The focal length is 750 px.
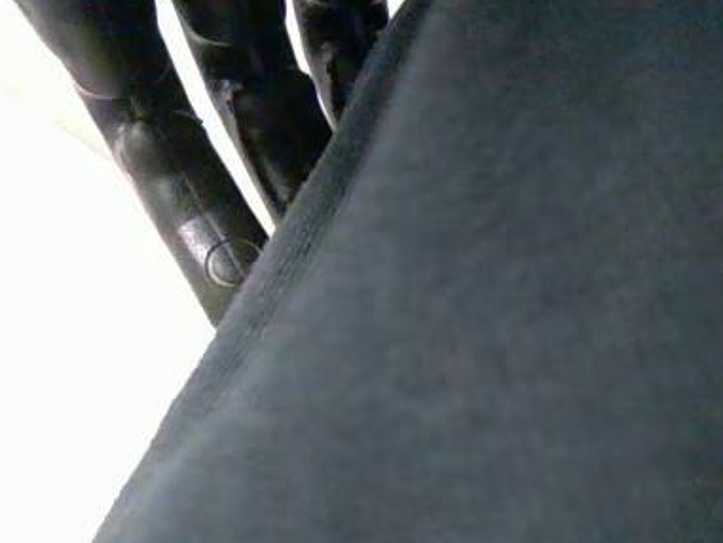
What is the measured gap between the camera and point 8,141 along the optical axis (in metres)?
0.635

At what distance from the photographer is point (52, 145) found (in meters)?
0.650

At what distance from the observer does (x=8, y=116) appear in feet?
2.140

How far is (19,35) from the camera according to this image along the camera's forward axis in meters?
0.649

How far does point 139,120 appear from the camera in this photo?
0.135 meters
